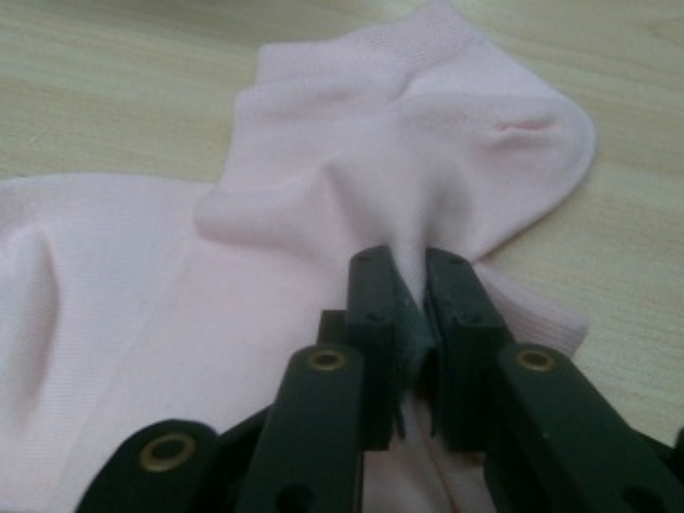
Tell me the distance between the camera and the socks at (231, 266). (in millimetres)
=> 98 millimeters
Nearer to camera: point (56, 82), or point (473, 193)?
=> point (473, 193)
What's the distance to point (430, 90) from the camera position? (in millimetres)
=> 112 millimeters
Estimate how far point (362, 319) lies from the socks at (231, 266) in the physical scene. (in millimetres)
=> 36 millimeters
Checking: how far is point (362, 319) from my camera right now? (in millimetres)
=> 74 millimeters
what depth is point (178, 56) at
(in millimetres)
=> 146 millimeters
Please identify which of point (597, 22) and point (644, 253) is nearest the camera.
=> point (644, 253)
